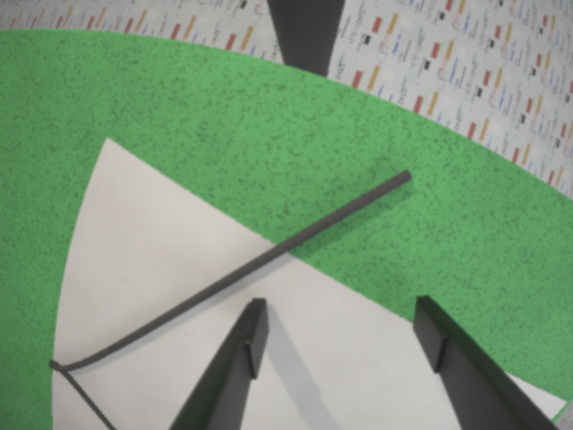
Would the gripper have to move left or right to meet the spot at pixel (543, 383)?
The spot at pixel (543, 383)? right.
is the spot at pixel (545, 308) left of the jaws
No.
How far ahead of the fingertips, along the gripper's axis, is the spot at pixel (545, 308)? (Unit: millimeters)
That'd be 10 mm.
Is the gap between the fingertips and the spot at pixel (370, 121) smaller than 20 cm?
Yes.
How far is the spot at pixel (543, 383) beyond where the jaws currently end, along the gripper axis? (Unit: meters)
0.009 m or so.
